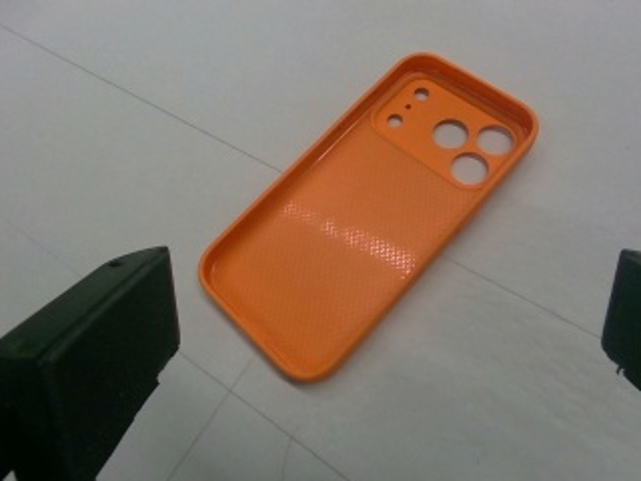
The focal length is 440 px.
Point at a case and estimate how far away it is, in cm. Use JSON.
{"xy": [371, 215], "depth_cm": 19.4}
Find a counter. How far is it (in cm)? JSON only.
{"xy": [625, 121], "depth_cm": 20.0}
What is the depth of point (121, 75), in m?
0.250
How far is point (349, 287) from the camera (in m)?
0.182
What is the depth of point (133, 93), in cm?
24.3
